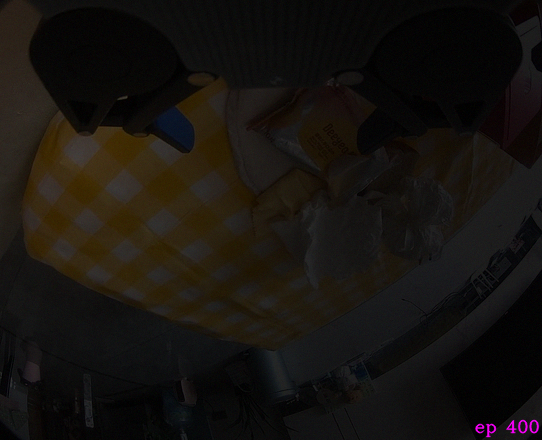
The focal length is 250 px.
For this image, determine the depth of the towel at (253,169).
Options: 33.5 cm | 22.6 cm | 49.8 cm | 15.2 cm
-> 22.6 cm
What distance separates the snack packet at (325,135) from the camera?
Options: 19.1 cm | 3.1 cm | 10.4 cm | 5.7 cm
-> 19.1 cm
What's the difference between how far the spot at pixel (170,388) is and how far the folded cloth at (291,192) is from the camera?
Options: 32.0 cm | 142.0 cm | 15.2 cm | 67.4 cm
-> 142.0 cm
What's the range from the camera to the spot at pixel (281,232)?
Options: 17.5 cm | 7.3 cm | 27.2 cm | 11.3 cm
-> 27.2 cm
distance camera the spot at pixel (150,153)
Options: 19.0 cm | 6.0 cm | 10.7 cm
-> 19.0 cm
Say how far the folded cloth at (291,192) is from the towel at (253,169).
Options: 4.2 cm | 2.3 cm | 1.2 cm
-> 4.2 cm
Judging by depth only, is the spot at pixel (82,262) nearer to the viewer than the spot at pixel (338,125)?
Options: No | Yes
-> No
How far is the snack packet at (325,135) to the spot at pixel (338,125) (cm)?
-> 1.3 cm
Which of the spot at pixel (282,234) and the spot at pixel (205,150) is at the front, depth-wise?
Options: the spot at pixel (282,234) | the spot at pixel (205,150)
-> the spot at pixel (205,150)
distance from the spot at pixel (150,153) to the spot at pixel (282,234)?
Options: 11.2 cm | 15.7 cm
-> 15.7 cm
